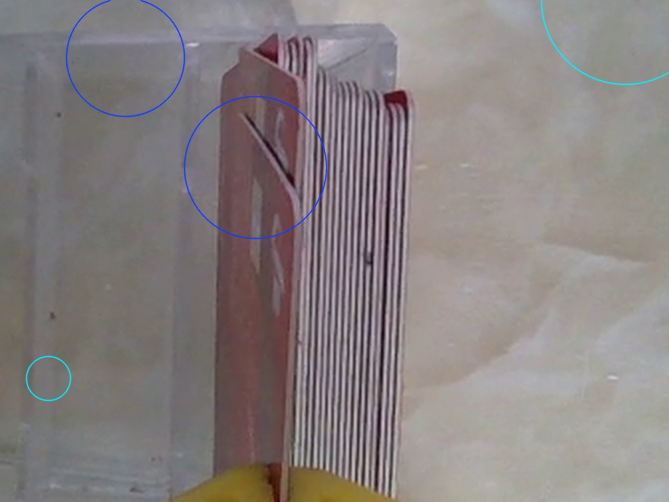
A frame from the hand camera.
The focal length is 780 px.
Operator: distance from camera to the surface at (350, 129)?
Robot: The camera is 4.0 inches from the surface at (350, 129).
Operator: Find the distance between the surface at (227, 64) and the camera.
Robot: The surface at (227, 64) sits about 7.3 inches away.
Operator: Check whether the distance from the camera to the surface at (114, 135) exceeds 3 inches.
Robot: yes
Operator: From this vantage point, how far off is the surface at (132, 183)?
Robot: That's 7.5 inches.
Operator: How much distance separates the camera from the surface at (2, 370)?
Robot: Approximately 7.8 inches.
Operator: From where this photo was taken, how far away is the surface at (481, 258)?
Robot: Looks like 7.3 inches.
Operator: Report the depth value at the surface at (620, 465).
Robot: Roughly 7.3 inches.
